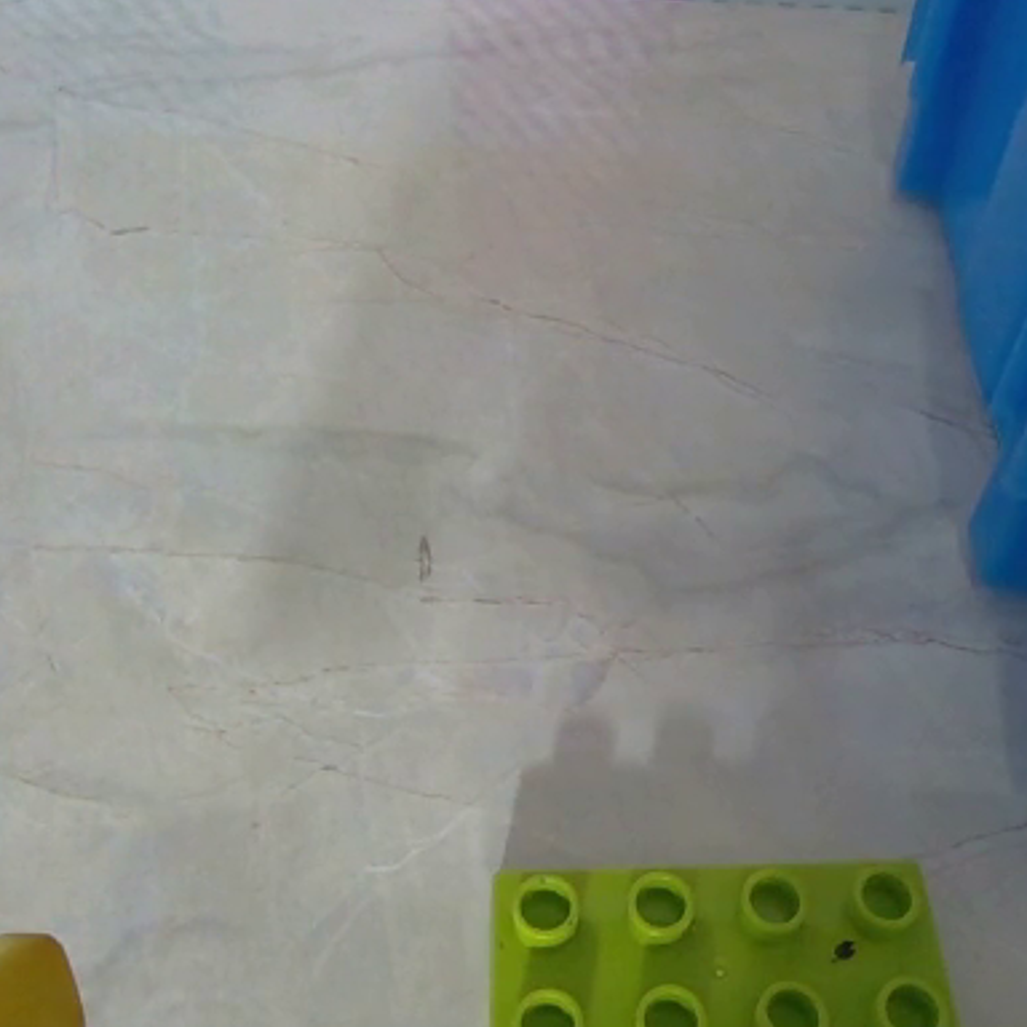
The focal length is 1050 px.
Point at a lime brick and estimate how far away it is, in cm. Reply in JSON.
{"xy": [720, 982], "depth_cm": 14.2}
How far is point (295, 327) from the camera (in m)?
0.24
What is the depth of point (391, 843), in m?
0.16
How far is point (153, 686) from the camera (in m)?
0.18
